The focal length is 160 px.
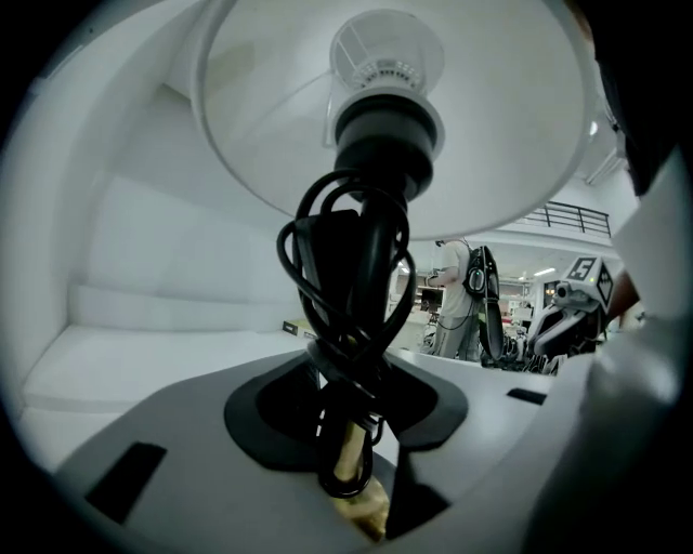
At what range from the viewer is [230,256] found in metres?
0.349

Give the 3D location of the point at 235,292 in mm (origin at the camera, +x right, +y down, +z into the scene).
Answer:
(-280, 46, 365)

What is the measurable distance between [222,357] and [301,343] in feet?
0.683

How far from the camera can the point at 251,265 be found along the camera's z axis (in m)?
0.404

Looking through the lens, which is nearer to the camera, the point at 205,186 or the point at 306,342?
the point at 205,186

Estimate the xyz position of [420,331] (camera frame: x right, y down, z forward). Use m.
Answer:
(0.546, 0.421, 1.107)

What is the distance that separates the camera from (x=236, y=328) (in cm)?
34.9

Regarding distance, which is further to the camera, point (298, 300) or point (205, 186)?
point (298, 300)

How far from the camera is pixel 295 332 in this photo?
45.3 centimetres

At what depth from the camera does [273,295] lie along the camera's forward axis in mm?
471

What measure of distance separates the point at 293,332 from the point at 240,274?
0.222 m

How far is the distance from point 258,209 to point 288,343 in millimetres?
370

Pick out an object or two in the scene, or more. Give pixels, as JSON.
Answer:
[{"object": "cord", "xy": [309, 272]}, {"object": "shade", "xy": [498, 119]}]

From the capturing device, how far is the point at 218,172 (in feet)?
0.956

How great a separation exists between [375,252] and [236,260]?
41.0cm

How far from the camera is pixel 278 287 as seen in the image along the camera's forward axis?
489 millimetres

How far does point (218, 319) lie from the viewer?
12.29 inches

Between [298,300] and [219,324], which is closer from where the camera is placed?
[219,324]
